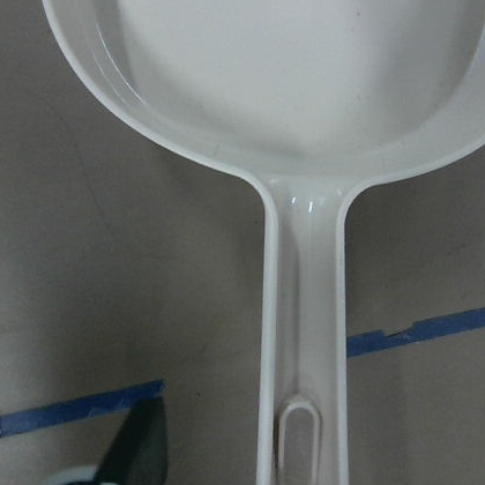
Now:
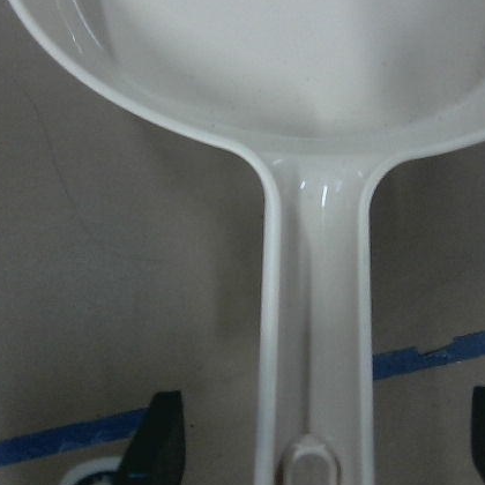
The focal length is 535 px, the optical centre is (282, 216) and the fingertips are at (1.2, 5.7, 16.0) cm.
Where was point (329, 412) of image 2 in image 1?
[313, 377]
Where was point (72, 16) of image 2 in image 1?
[101, 54]
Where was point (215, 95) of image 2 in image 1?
[219, 122]
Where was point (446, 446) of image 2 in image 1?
[406, 411]
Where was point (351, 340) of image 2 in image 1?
[329, 323]
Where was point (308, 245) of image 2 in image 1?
[298, 250]
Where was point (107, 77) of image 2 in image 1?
[131, 107]
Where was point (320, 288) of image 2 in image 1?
[306, 284]
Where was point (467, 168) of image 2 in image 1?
[426, 181]
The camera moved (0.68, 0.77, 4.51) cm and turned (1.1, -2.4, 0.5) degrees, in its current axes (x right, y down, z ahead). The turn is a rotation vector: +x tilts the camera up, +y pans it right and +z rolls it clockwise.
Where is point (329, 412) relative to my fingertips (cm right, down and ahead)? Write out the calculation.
Match in image 1: (313, 377)
Lens distortion: small
With the camera's turn undone = (313, 377) rotated by (-1.1, 2.4, -0.5) degrees = (337, 388)
Shift in y = 388 − 412 = -24 px
Pixels from centre = 388 − 216 = 172 px
Depth = (focal length × move down − pixels from centre × move ahead) ÷ shift = (535 × 0.77 − 172 × 4.51) ÷ (-24) = (411.95 − 775.72) ÷ (-24) = -363.77 ÷ (-24) = 15.2 cm
Right of the camera = (x − centre x) × depth ÷ focal length = (329 − 282) × 15.2 ÷ 535 = 1.3 cm
Down from the camera = (y − centre y) × depth ÷ focal length = (412 − 216) × 15.2 ÷ 535 = 5.6 cm
From the fingertips = (right, down, depth) − fingertips = (1.3, 5.6, 15.2) − (1.2, 5.7, 16.0) = (0.1, -0.1, -0.8) cm
Between the fingers? yes
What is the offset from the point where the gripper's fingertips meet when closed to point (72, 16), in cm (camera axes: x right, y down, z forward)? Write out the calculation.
Match in image 1: (101, 54)
Lens distortion: small
With the camera's turn undone = (101, 54) rotated by (-1.1, 2.4, -0.5) degrees = (125, 69)
Shift in x = 125 − 72 = 53 px
Pixels from centre = 125 − 282 = -157 px
Depth = (focal length × move right − pixels from centre × move ahead) ÷ shift = (535 × 0.68 − (-157) × 4.51) ÷ 53 = (363.8 − (-708.07)) ÷ 53 = 1071.87 ÷ 53 = 20.2 cm
Right of the camera = (x − centre x) × depth ÷ focal length = (72 − 282) × 20.2 ÷ 535 = -7.9 cm
Down from the camera = (y − centre y) × depth ÷ focal length = (16 − 216) × 20.2 ÷ 535 = -7.6 cm
From the fingertips = (right, down, depth) − fingertips = (-7.9, -7.6, 20.2) − (1.2, 5.7, 16.0) = (-9.1, -13.3, 4.2) cm
Between the fingers? no
